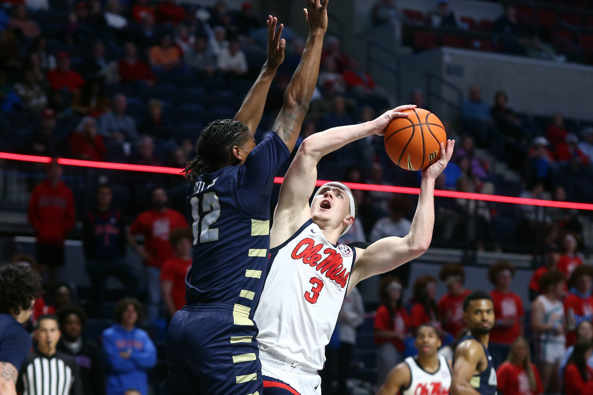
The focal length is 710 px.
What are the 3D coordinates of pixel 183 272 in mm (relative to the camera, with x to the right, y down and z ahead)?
(-1288, 854, 8094)

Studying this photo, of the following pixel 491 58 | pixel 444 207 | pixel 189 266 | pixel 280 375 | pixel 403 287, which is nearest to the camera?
pixel 280 375

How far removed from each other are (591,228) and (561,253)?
2247 mm

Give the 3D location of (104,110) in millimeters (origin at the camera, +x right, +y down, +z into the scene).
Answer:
(-2829, -1285, 10492)

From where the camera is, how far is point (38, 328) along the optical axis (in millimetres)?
6465

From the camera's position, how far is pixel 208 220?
333 centimetres

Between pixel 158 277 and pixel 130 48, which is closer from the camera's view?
pixel 158 277

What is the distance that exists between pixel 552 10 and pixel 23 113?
15211mm

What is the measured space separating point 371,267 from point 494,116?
39.7 ft

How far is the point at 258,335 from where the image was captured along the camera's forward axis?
3762 mm

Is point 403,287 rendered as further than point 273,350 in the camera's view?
Yes

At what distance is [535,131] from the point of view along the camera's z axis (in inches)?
617

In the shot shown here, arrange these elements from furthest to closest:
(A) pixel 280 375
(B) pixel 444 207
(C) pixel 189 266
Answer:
(B) pixel 444 207
(C) pixel 189 266
(A) pixel 280 375

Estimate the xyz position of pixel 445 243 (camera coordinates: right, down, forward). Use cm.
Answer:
(243, 75, 1162)

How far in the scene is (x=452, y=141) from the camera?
13.4 ft

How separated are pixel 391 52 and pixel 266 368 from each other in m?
14.0

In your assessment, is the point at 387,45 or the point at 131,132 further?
the point at 387,45

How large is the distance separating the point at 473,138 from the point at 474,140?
15 centimetres

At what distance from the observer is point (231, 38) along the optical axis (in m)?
14.1

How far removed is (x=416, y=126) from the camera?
4.11m

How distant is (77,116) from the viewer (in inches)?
411

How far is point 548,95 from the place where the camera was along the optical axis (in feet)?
56.8

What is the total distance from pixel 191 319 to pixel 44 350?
12.4ft
